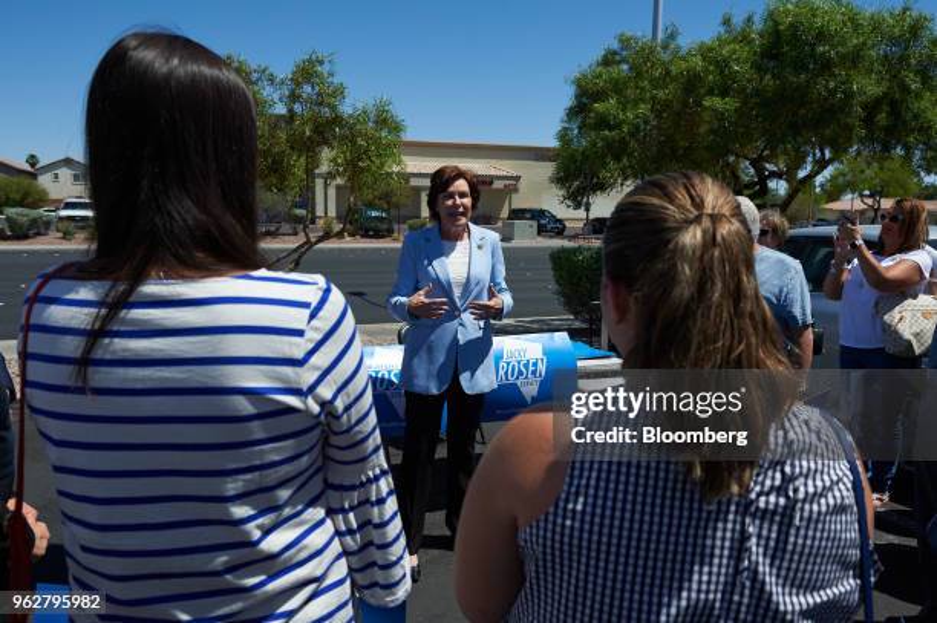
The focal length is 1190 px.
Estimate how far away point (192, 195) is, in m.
2.725
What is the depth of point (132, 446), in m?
2.697
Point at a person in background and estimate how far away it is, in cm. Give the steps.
Position in the image: (446, 343)
Endpoints: (415, 579), (458, 169)
Size in pixels = sqrt((458 - 415)^2 + (579 - 169)^2) = 412 px
Actual size ≈ 160.6 cm
Depth = focal length * actual size / size in pixels = 1190 * 160.6 / 412 = 463.9 cm
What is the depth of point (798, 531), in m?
2.637
